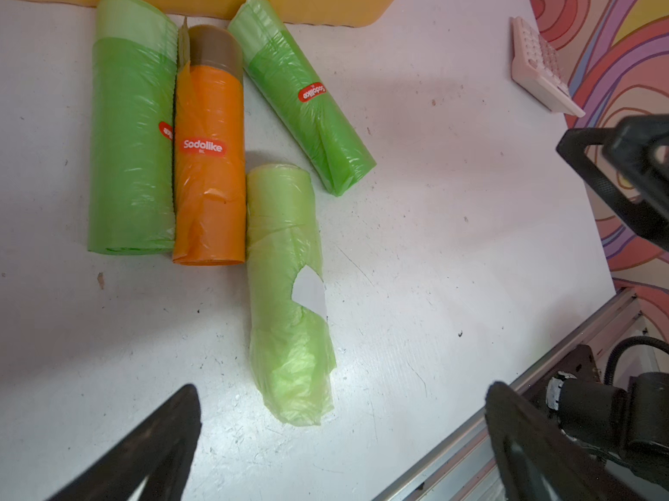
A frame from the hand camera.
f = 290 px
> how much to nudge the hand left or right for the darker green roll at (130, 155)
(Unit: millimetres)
left by 118 millimetres
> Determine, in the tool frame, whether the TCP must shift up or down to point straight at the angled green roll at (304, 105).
up
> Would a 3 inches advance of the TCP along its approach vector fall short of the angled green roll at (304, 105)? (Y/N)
Y
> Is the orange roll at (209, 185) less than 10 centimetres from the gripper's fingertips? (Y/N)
N
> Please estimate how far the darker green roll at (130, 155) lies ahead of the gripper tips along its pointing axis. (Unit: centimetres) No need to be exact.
10 centimetres
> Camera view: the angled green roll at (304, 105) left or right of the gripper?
left
